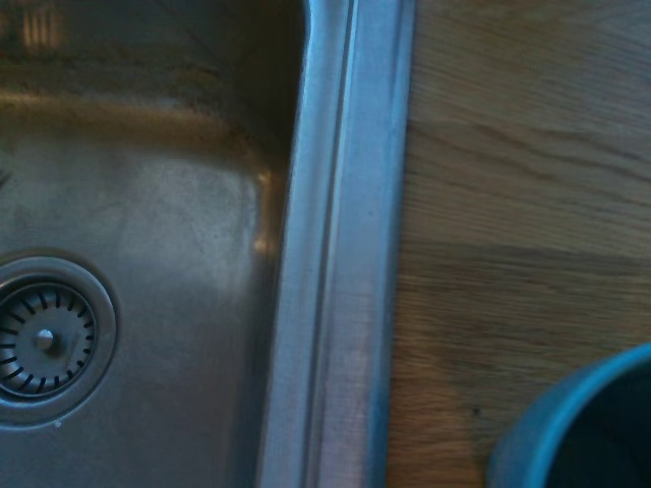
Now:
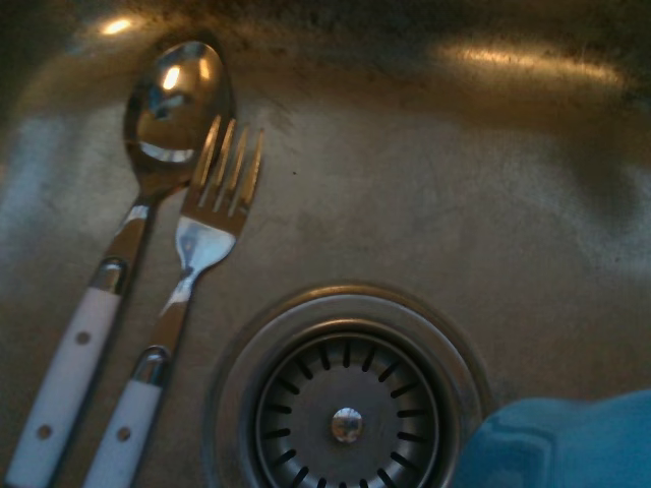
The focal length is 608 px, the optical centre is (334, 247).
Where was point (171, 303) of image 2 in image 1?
out of view
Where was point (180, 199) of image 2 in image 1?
out of view
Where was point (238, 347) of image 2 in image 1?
out of view
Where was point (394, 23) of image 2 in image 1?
[88, 82]
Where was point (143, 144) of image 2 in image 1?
out of view
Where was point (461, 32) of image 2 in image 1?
[130, 88]
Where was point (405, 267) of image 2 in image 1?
[79, 238]
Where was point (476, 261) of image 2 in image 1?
[126, 235]
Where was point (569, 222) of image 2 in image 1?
[192, 210]
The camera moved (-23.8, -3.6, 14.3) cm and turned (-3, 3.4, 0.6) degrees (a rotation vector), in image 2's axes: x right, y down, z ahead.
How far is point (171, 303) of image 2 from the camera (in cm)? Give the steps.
In image 1: out of view, so can't triangulate
Depth ≈ 26.8 cm
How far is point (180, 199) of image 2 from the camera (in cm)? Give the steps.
In image 1: out of view, so can't triangulate
Depth ≈ 28.0 cm
